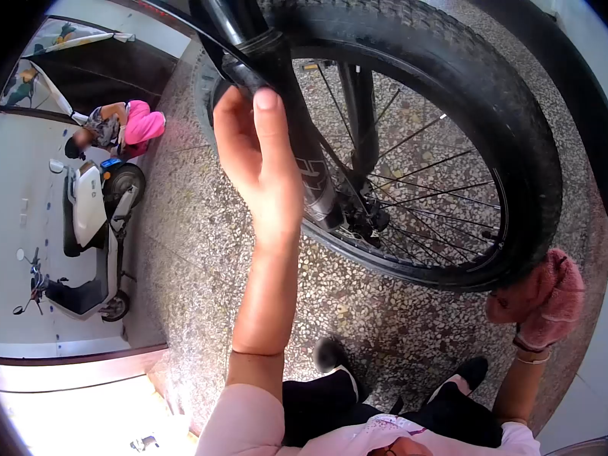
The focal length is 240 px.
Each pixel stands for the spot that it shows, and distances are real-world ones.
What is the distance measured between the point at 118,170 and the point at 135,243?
621mm

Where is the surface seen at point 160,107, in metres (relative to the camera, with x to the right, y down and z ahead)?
(-1.557, -1.306, 1.915)

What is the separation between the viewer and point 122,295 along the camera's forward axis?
1598 millimetres

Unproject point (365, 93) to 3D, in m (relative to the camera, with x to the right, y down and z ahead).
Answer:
(0.069, -0.158, 0.234)

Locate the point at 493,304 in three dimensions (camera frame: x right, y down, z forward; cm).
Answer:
(29.9, 11.7, 26.7)

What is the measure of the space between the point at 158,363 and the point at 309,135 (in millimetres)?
2007

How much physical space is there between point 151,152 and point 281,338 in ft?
6.38

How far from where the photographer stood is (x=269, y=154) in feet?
0.47

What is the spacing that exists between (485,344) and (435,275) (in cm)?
29.1

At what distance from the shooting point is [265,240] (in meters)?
0.19

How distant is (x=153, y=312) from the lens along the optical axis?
136.9 cm

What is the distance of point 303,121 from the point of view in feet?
0.56

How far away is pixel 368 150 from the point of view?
292mm

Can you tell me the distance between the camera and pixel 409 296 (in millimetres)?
553

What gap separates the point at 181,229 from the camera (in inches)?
45.56

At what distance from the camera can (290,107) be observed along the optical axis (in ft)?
0.52
